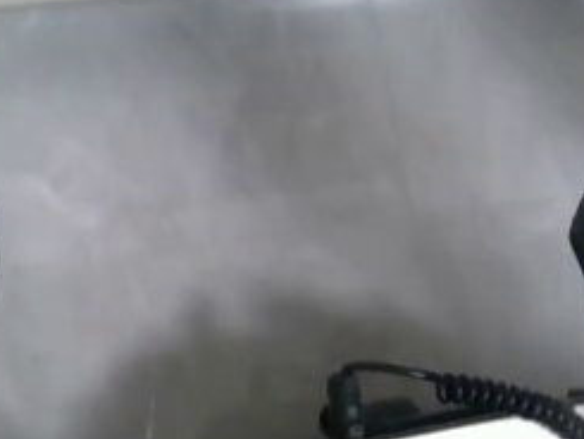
the spot at [70, 416] camera depth: 72.1 cm.
sensor-to-spot at [63, 409] distance: 72.0 cm.
the spot at [487, 101]-the spot at [101, 366] closer to camera: The spot at [101, 366].
line length the spot at [253, 132] to the spot at [101, 366]: 28.1 cm.
